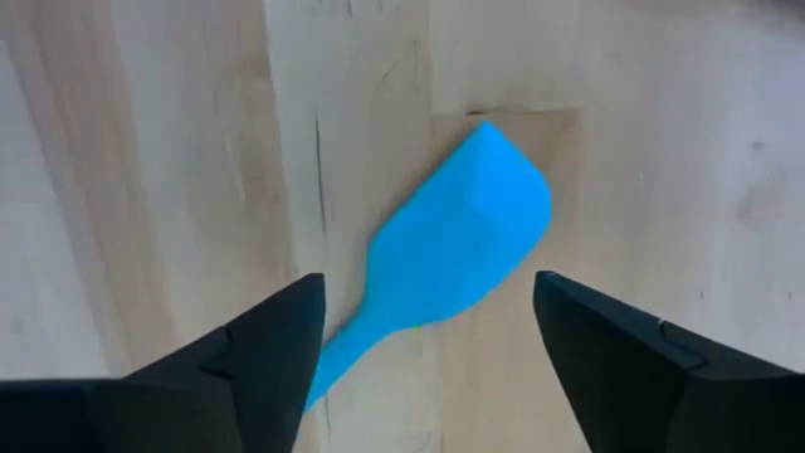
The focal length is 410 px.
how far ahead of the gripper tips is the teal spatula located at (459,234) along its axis 0.7 inches
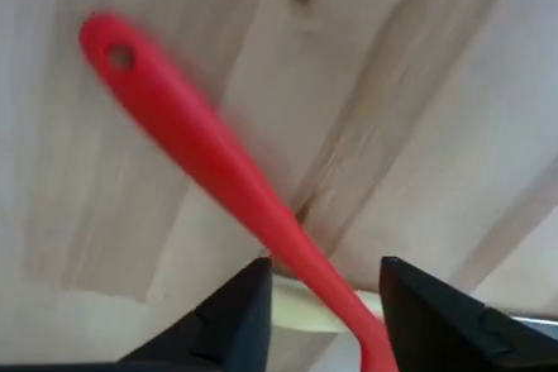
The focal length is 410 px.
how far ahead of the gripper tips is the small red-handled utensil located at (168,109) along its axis 0.4 inches
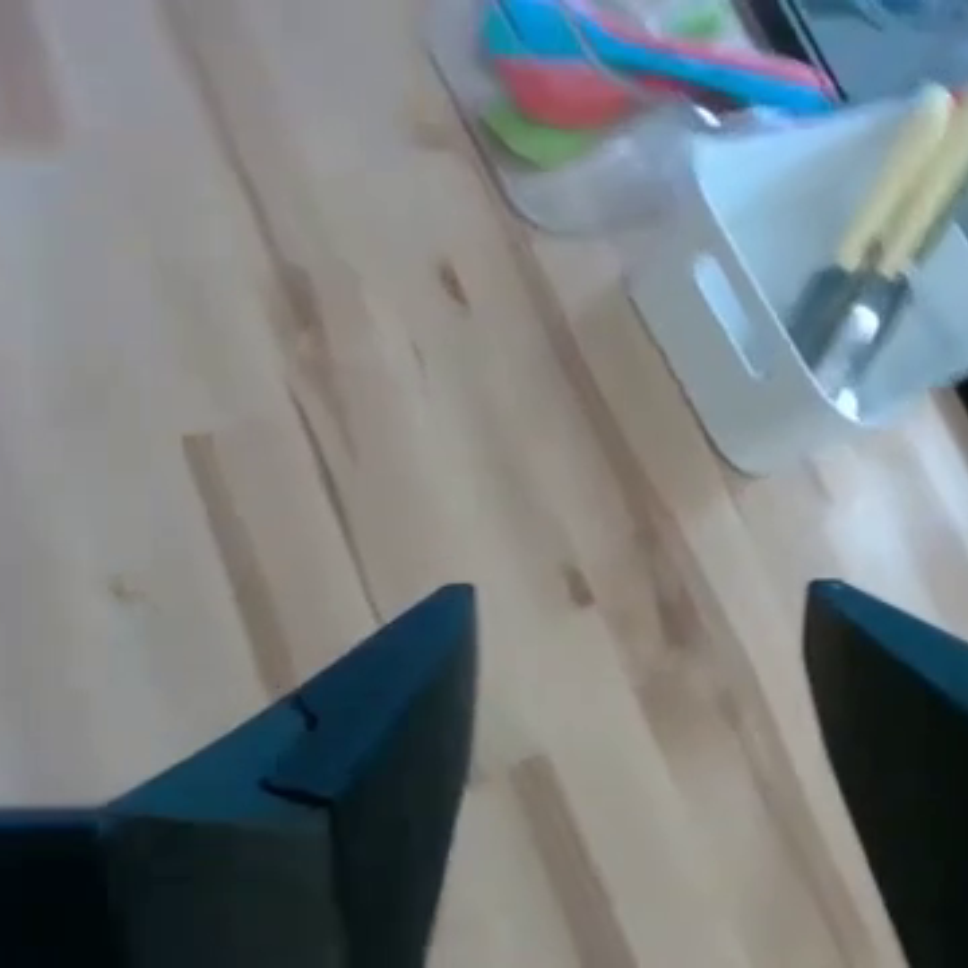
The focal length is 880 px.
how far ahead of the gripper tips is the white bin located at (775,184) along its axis 14.2 inches
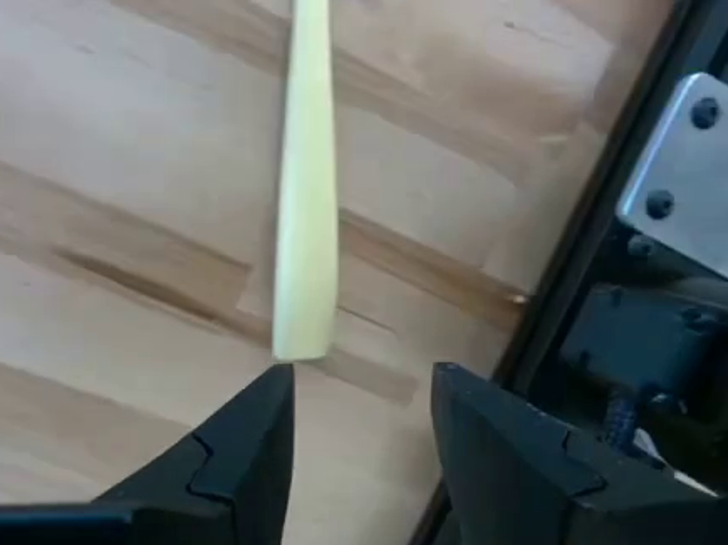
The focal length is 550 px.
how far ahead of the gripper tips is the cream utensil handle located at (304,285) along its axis 2.8 inches
